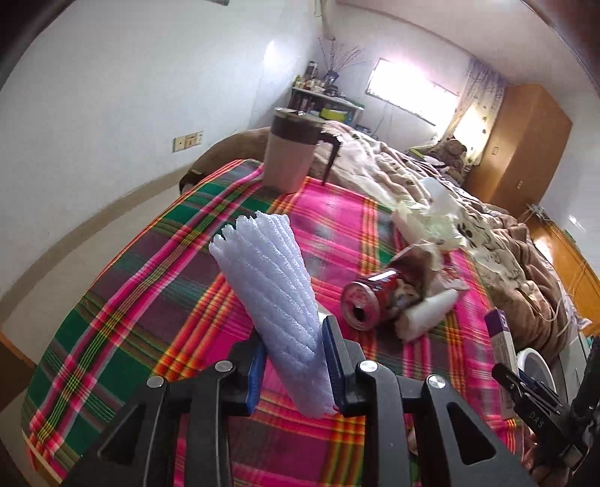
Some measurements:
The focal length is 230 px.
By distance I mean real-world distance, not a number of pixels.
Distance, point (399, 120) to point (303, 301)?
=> 279.8 centimetres
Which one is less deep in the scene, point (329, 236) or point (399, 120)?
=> point (329, 236)
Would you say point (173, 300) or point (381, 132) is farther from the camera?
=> point (381, 132)
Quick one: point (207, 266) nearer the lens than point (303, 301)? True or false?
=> false
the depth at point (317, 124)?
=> 30.9 centimetres
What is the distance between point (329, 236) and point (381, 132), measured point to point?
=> 256.8 centimetres
